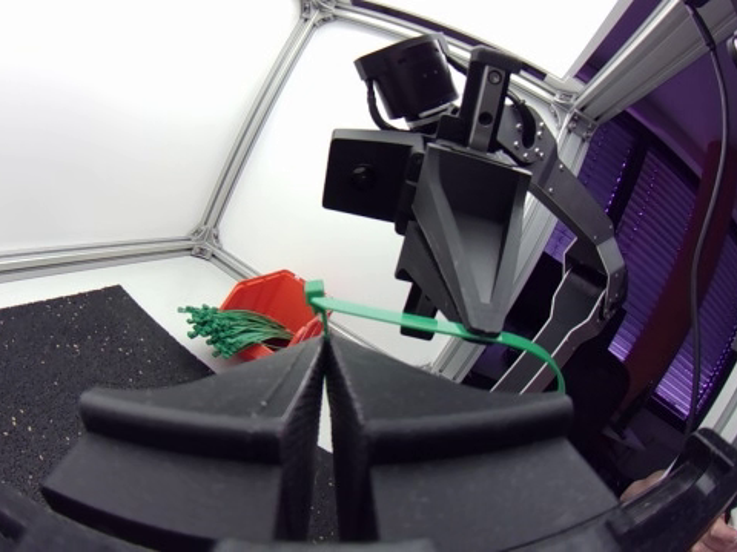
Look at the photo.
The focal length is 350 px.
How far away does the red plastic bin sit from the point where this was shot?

about 748 millimeters

